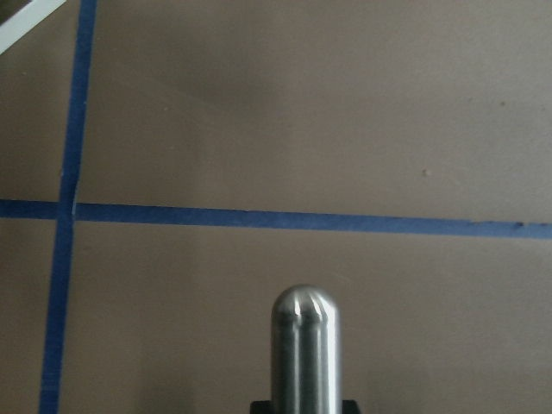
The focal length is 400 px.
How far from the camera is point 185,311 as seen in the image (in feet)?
0.710

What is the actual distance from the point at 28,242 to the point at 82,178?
0.143ft

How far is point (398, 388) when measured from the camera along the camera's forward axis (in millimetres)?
221

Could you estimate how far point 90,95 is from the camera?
0.230 m

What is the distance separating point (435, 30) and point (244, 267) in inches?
7.58

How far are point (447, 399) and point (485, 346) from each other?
37mm

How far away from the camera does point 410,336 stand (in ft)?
0.740

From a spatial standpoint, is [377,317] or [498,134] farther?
[498,134]

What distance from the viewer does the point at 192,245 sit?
22.2 cm

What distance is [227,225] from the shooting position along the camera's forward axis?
22.6cm

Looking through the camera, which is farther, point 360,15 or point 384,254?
point 360,15

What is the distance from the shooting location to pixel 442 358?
0.739ft

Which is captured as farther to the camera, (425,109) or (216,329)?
(425,109)

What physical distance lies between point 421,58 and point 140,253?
206 mm

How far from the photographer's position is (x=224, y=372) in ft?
0.698

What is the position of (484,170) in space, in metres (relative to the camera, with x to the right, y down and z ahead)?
(0.127, -0.024, 0.245)

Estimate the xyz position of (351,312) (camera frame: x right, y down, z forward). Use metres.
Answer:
(0.042, 0.058, 0.225)

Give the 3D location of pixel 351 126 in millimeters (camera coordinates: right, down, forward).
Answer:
(45, -50, 241)

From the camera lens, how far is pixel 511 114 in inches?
9.92

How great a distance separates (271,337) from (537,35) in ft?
0.846

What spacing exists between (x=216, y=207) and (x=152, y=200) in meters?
0.036
